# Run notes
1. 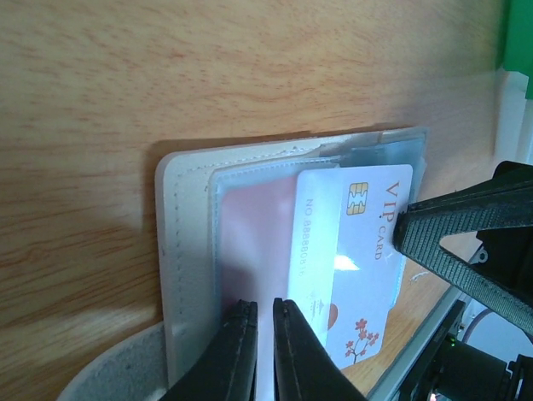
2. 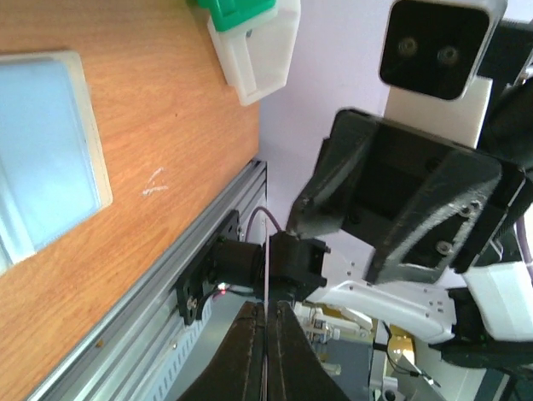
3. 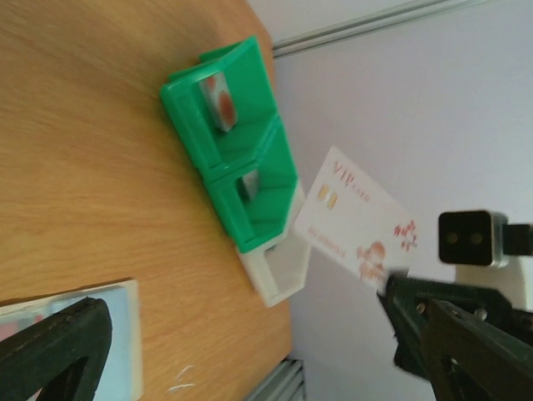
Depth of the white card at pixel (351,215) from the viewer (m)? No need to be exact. 0.18
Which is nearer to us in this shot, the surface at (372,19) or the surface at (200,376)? surface at (200,376)
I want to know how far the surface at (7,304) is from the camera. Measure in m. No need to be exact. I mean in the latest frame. 0.21
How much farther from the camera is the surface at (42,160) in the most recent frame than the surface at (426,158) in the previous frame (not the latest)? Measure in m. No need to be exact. 0.08
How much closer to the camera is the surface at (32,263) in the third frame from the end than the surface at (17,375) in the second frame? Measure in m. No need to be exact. 0.14
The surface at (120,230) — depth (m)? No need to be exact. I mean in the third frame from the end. 0.07
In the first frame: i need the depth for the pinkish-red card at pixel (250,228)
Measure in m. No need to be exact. 0.09
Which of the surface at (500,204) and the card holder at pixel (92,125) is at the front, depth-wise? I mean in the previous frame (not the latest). surface at (500,204)
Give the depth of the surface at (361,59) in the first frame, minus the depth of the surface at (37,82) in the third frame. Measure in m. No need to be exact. -0.12
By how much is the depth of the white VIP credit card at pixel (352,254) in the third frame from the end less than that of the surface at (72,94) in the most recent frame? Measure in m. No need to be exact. 0.15
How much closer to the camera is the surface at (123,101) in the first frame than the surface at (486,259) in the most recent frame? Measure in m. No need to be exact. 0.17
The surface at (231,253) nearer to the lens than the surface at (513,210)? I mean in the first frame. Yep.
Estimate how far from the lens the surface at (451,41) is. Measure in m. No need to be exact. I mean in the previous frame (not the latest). 0.14
